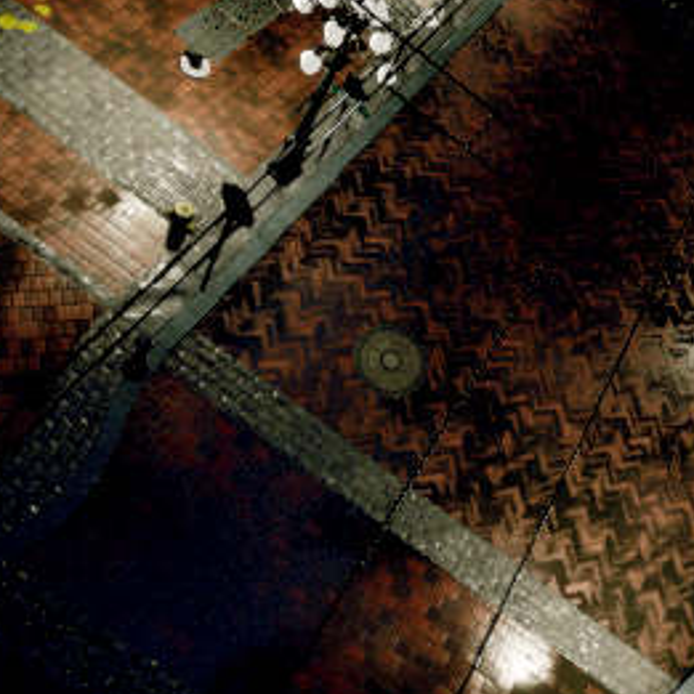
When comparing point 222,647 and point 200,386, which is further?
point 200,386

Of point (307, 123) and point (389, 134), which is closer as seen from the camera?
point (307, 123)

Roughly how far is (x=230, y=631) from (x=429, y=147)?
752cm

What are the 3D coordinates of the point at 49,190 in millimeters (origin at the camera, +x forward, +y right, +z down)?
(11353, -3540, -2000)

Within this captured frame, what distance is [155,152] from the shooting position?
11932 mm

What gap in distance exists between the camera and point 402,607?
35.4 ft

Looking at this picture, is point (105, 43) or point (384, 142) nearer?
point (105, 43)

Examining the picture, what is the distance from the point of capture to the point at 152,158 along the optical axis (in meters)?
11.9

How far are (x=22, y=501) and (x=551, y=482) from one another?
6431 millimetres

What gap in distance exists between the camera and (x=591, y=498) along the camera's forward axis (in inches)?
475

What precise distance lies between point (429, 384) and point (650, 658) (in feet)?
15.5

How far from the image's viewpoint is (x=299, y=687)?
10.2 metres

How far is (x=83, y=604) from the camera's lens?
994 cm

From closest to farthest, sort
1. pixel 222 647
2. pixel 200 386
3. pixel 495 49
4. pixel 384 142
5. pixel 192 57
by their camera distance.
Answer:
pixel 222 647
pixel 200 386
pixel 192 57
pixel 384 142
pixel 495 49

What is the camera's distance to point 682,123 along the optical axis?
15.7 meters

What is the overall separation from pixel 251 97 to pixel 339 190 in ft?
6.11

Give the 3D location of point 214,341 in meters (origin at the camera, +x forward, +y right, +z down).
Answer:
(11.36, -1.57, -0.13)

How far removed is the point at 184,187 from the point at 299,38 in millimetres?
3401

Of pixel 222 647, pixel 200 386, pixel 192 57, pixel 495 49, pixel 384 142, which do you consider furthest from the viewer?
pixel 495 49

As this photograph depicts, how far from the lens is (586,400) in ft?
41.5

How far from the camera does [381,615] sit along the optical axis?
10.7m

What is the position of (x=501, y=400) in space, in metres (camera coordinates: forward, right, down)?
(12.23, 2.24, 0.75)

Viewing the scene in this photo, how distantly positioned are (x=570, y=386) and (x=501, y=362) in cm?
118
